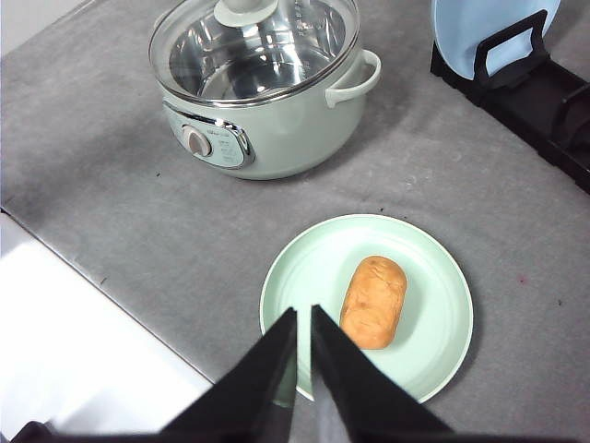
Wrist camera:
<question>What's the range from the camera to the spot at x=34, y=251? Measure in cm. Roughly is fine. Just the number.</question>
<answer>52</answer>
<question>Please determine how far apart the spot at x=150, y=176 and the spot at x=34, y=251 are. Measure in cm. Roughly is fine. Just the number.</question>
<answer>17</answer>
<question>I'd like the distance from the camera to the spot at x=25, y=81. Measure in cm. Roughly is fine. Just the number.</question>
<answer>72</answer>
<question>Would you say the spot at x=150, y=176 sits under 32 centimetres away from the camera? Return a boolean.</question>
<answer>false</answer>
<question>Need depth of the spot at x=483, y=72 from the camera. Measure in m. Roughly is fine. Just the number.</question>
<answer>0.52</answer>
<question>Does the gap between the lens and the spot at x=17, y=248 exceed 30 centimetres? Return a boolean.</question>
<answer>true</answer>
